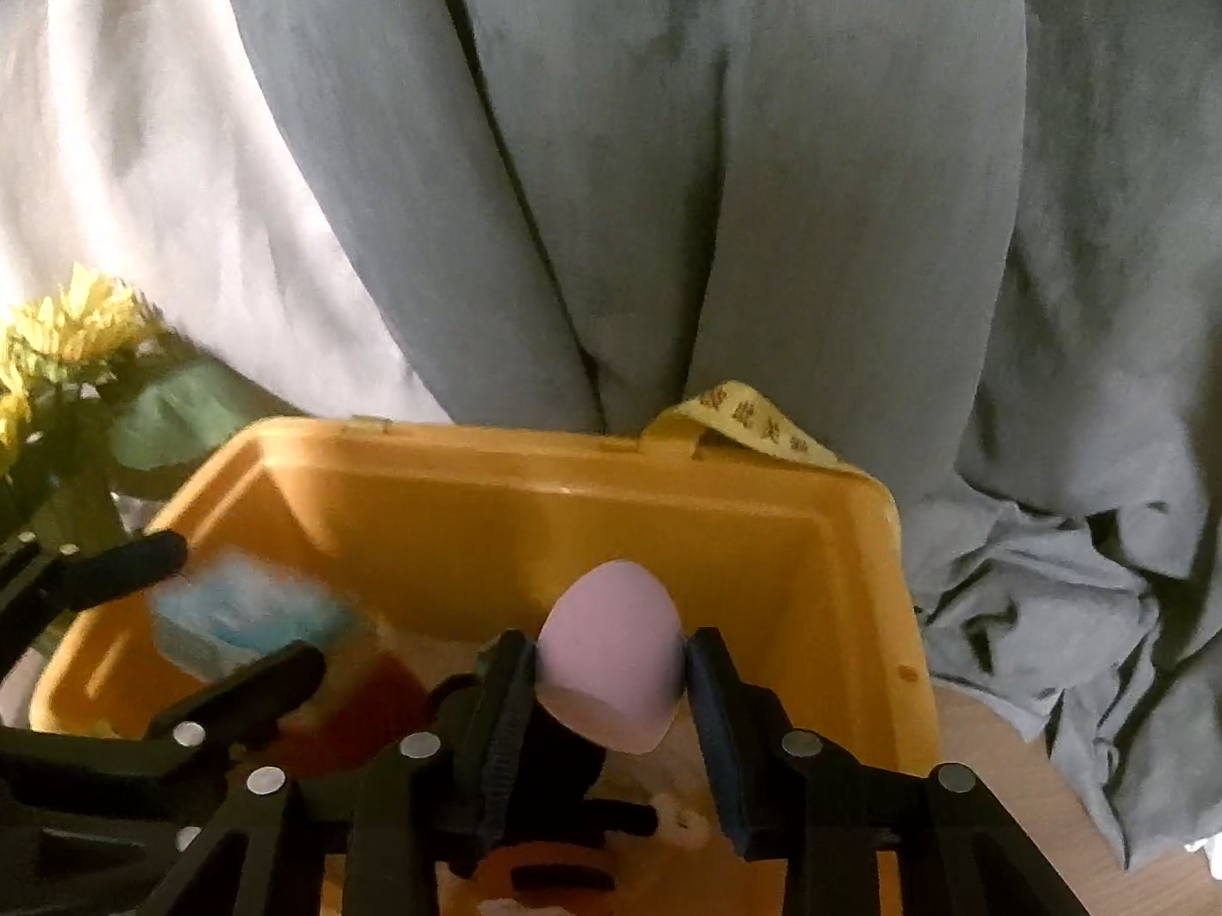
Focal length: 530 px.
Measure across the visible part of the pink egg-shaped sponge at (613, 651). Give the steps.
Real span ~ 4.2 cm
Endpoints: (584, 737), (643, 567)
Span in pixels = sqrt((643 - 584)**2 + (737 - 567)**2) = 180 px
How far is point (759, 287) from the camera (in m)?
0.17
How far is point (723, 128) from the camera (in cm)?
14.2
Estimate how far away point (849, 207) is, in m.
0.13
